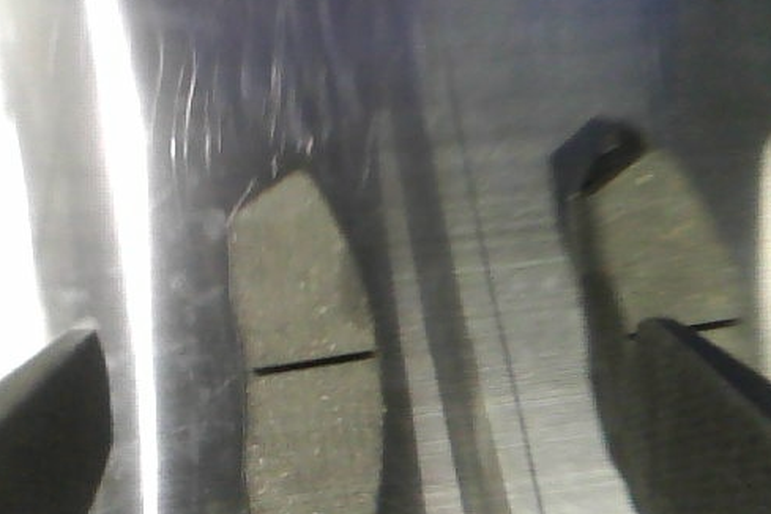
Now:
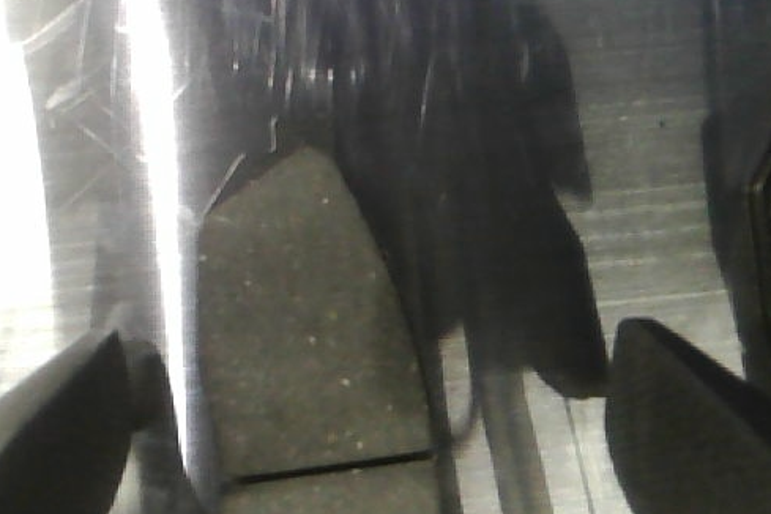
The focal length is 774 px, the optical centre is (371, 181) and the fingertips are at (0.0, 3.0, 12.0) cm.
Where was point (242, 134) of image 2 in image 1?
[255, 166]
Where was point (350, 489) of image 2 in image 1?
[327, 374]
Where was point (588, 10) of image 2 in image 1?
[469, 90]
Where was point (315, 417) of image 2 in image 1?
[305, 331]
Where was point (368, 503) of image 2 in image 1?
[337, 382]
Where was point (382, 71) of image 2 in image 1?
[342, 128]
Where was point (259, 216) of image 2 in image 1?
[268, 213]
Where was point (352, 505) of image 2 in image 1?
[328, 383]
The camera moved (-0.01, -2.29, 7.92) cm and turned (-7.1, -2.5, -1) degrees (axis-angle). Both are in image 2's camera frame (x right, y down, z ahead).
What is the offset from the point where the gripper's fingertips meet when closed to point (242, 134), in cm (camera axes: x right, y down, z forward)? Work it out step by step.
In image 1: (255, 166)
Lens distortion: small
Without the rotation = (255, 166) rotated by (7.1, 2.5, 1) degrees = (289, 68)
Disparity in y = 68 − 134 = -66 px
Pixels from centre = 68 − 181 = -113 px
Depth = (focal length × move down − pixels from centre × move ahead) / disparity = (774 × (-2.29) − (-113) × 7.92) / (-66) = (-1772.46 − (-894.96)) / (-66) = -877.5 / (-66) = 13.3 cm
Right of the camera = (x − centre x) × depth / focal length = (242 − 371) × 13.3 / 774 = -2.2 cm
Down from the camera = (y − centre y) × depth / focal length = (134 − 181) × 13.3 / 774 = -0.8 cm
From the fingertips = (right, down, depth) − fingertips = (-2.2, -0.8, 13.3) − (0.0, 3.0, 12.0) = (-2.2, -3.8, 1.3) cm
Between the fingers? no
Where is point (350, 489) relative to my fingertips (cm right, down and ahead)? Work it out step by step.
In image 1: (327, 374)
Lens distortion: small
Without the rotation = (327, 374) rotated by (7.1, 2.5, 1) degrees = (359, 274)
Disparity in y = 274 − 489 = -215 px
Pixels from centre = 274 − 181 = 93 px
Depth = (focal length × move down − pixels from centre × move ahead) / disparity = (774 × (-2.29) − 93 × 7.92) / (-215) = (-1772.46 − 736.56) / (-215) = -2509.02 / (-215) = 11.7 cm
Right of the camera = (x − centre x) × depth / focal length = (350 − 371) × 11.7 / 774 = -0.3 cm
Down from the camera = (y − centre y) × depth / focal length = (489 − 181) × 11.7 / 774 = 4.7 cm
From the fingertips = (right, down, depth) − fingertips = (-0.3, 4.7, 11.7) − (0.0, 3.0, 12.0) = (-0.3, 1.7, -0.3) cm
Between the fingers? maybe
